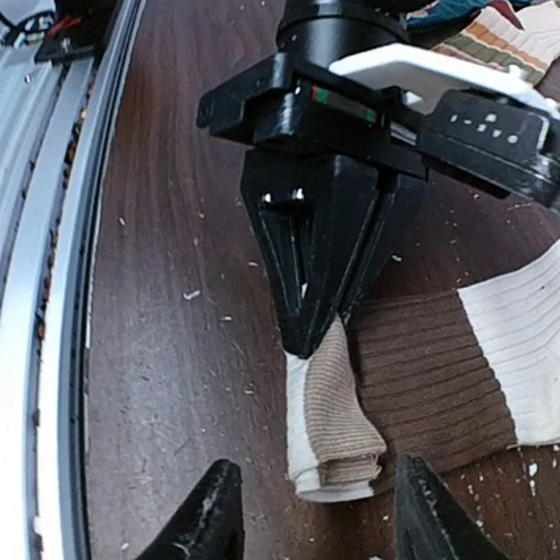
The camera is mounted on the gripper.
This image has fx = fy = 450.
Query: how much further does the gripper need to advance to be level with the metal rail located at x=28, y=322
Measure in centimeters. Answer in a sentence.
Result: The metal rail located at x=28, y=322 lies ahead of the gripper tips, along the gripper axis, by 9.7 centimeters.
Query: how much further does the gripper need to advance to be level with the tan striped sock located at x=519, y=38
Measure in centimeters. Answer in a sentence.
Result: The tan striped sock located at x=519, y=38 lies ahead of the gripper tips, along the gripper axis, by 34.2 centimeters.
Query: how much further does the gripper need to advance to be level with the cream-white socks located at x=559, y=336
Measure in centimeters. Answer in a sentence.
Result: The cream-white socks located at x=559, y=336 lies ahead of the gripper tips, along the gripper axis, by 9.0 centimeters.
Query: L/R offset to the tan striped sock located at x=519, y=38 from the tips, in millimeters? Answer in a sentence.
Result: I need to move sideways to line up with the tan striped sock located at x=519, y=38, and the move is 192 millimeters to the right.
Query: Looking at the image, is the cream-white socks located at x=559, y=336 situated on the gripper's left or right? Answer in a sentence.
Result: For alignment with the cream-white socks located at x=559, y=336, the direction of travel is right.
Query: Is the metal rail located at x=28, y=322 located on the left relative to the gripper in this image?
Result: yes
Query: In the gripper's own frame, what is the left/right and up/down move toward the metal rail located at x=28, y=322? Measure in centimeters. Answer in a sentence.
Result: It's 14.4 centimeters to the left and 2.7 centimeters down in the gripper's frame.
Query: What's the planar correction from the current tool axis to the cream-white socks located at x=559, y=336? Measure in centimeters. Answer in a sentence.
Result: It's 11.4 centimeters to the right and 2.8 centimeters down in the gripper's frame.
